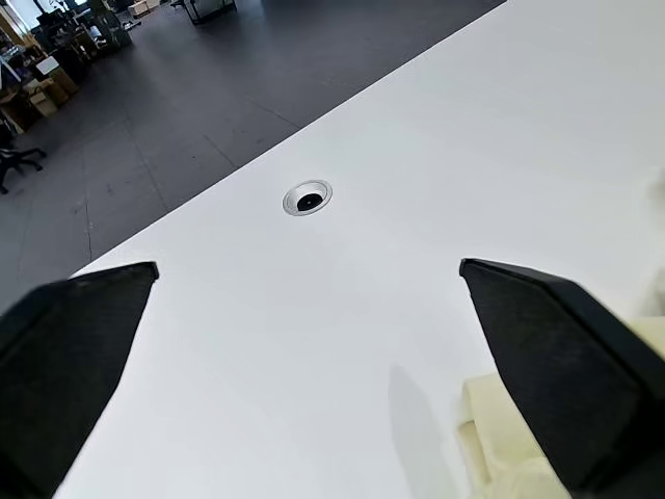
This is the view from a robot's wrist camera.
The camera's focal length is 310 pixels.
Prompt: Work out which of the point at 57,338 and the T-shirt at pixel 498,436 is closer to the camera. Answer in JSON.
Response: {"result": "point at 57,338"}

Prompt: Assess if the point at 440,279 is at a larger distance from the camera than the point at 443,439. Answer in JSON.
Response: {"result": true}

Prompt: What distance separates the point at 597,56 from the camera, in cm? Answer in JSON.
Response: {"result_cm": 40.3}

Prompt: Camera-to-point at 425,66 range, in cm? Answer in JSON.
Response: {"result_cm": 53.3}

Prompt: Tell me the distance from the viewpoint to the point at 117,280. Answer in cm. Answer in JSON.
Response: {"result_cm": 8.3}

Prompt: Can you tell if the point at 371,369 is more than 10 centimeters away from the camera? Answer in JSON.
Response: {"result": true}

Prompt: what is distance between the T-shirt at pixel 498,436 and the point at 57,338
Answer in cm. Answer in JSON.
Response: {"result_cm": 20.4}

